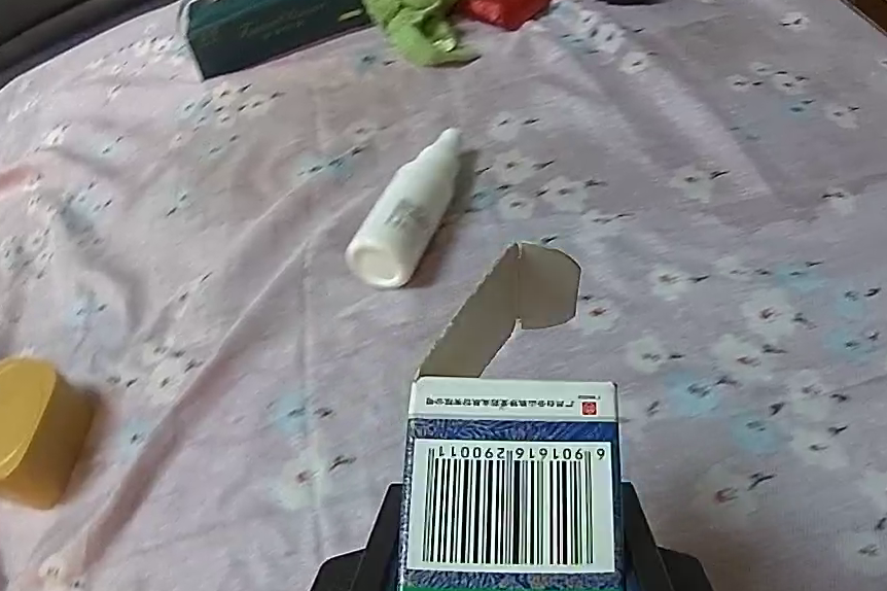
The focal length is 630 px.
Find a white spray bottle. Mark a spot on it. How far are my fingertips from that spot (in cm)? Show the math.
Where the fingertips would meet: pixel (510, 501), depth ≈ 13.1 cm
White spray bottle: pixel (409, 215), depth ≈ 27.1 cm
Ahead = object depth - fingertip depth = 27.1 - 13.1 = 14.0 cm
Right of the fingertips ≈ -4.5 cm
Down from the fingertips ≈ -8.8 cm
Total distance = √(ahead² + right² + down²) = √(14.0² + (-4.5)² + (-8.8)²) = 17.1 cm
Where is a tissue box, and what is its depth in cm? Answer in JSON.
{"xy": [275, 9], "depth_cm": 40.4}
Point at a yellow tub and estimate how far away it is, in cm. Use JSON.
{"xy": [23, 437], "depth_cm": 20.6}
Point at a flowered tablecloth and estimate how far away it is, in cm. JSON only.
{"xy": [722, 148], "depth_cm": 30.8}
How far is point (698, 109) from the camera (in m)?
0.33
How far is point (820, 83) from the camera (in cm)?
34.9
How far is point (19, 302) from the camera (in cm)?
30.0
